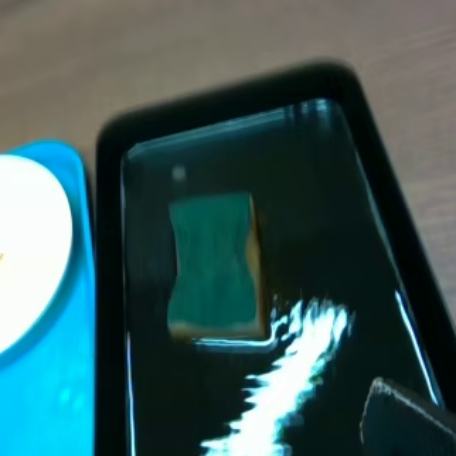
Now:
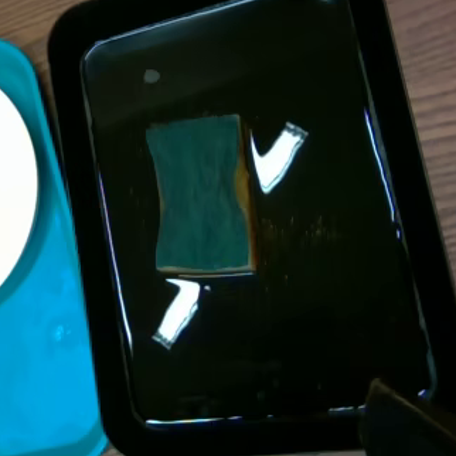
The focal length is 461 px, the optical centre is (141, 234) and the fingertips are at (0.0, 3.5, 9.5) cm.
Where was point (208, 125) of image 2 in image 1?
[224, 200]
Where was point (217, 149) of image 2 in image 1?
[231, 220]
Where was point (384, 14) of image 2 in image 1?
[373, 126]
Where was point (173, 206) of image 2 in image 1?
[188, 267]
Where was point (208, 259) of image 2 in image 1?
[218, 314]
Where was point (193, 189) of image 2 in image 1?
[207, 254]
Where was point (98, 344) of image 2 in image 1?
[101, 393]
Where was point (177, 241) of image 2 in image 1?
[189, 297]
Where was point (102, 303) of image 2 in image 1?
[112, 350]
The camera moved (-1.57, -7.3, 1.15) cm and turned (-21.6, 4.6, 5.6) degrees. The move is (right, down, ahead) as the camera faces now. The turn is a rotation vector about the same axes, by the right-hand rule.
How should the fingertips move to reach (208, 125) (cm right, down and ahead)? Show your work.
Match in image 1: (224, 200)
Lens distortion: small
Corrected for the turn = (224, 200) rotated by (21.6, -4.6, -5.6) degrees = (180, 5)
Disparity in y = 5 - 125 = -120 px
Pixels from centre = 5 - 234 = -229 px
Depth = (focal length · move down - pixels from centre · move ahead) / disparity = (461 · (-7.3) - (-229) · 1.15) / (-120) = (-3365.3 - (-263.35)) / (-120) = -3101.95 / (-120) = 25.8 cm
Right of the camera = (x - centre x) · depth / focal length = (208 - 141) · 25.8 / 461 = 3.7 cm
Down from the camera = (y - centre y) · depth / focal length = (125 - 234) · 25.8 / 461 = -6.1 cm
Offset = (right, down, depth) - fingertips = (3.7, -6.1, 25.8) - (0.0, 3.5, 9.5) = (3.7, -9.6, 16.3) cm
Between the fingers? no
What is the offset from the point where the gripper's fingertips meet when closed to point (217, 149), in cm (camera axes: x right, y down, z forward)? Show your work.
Match in image 1: (231, 220)
Lens distortion: small
Corrected for the turn = (231, 220) rotated by (21.6, -4.6, -5.6) degrees = (188, 29)
Disparity in y = 29 - 149 = -120 px
Pixels from centre = 29 - 234 = -205 px
Depth = (focal length · move down - pixels from centre · move ahead) / disparity = (461 · (-7.3) - (-205) · 1.15) / (-120) = (-3365.3 - (-235.75)) / (-120) = -3129.55 / (-120) = 26.1 cm
Right of the camera = (x - centre x) · depth / focal length = (217 - 141) · 26.1 / 461 = 4.3 cm
Down from the camera = (y - centre y) · depth / focal length = (149 - 234) · 26.1 / 461 = -4.8 cm
Offset = (right, down, depth) - fingertips = (4.3, -4.8, 26.1) - (0.0, 3.5, 9.5) = (4.3, -8.3, 16.6) cm
Between the fingers? no
